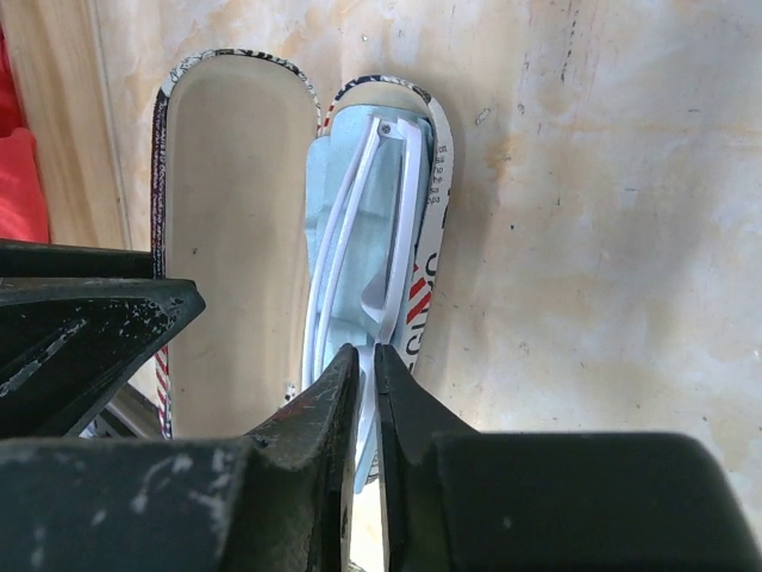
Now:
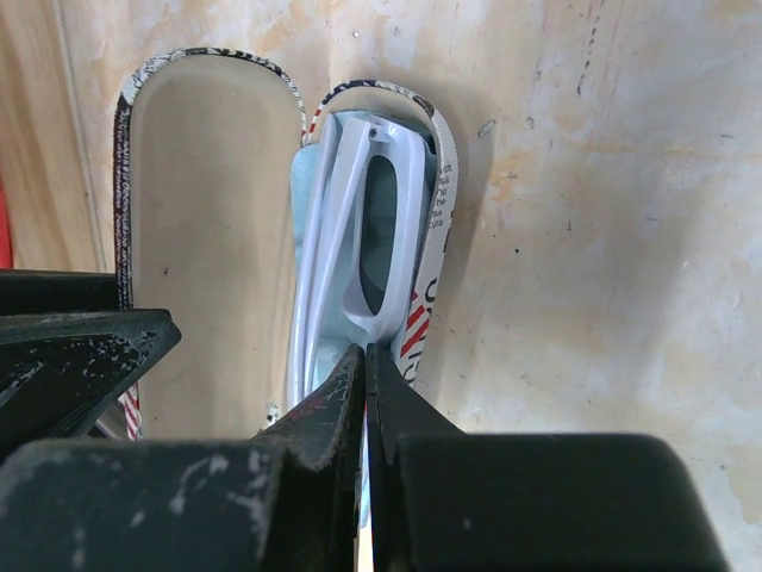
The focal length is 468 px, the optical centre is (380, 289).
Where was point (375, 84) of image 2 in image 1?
[380, 78]
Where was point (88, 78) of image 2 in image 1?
[122, 91]
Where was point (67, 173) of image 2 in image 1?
[101, 180]
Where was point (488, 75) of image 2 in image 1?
[482, 68]
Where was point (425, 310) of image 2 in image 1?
[426, 283]
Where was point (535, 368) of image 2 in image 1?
[531, 337]
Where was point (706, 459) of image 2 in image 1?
[690, 412]
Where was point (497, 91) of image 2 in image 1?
[490, 82]
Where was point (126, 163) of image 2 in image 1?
[163, 148]
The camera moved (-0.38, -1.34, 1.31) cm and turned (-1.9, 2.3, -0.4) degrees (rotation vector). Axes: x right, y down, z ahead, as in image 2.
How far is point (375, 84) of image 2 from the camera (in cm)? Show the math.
In image 1: (380, 78)
Lens distortion: small
Corrected for the turn = (380, 78) rotated by (1.9, -2.3, 0.4) degrees = (363, 59)
Disparity in y = 59 - 84 = -25 px
Pixels from centre = 59 - 289 = -230 px
Depth = (focal length * move down - pixels from centre * move ahead) / disparity = (468 * (-1.34) - (-230) * 1.31) / (-25) = (-627.12 - (-301.3)) / (-25) = -325.82 / (-25) = 13.0 cm
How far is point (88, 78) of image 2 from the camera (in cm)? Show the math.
In image 1: (122, 91)
Lens distortion: small
Corrected for the turn = (122, 91) rotated by (1.9, -2.3, 0.4) degrees = (94, 66)
Disparity in y = 66 - 78 = -12 px
Pixels from centre = 66 - 289 = -223 px
Depth = (focal length * move down - pixels from centre * move ahead) / disparity = (468 * (-1.34) - (-223) * 1.31) / (-12) = (-627.12 - (-292.13)) / (-12) = -334.99 / (-12) = 27.9 cm
